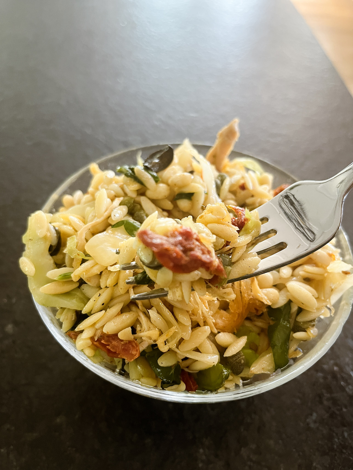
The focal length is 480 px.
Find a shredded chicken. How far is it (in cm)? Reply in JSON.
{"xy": [238, 308], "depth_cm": 17.1}
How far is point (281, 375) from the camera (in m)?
0.168
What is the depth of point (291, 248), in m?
0.160
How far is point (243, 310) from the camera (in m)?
0.173
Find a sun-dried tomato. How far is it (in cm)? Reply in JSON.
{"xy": [181, 251], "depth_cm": 13.2}
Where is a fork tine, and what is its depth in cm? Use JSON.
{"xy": [150, 295], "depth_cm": 15.1}
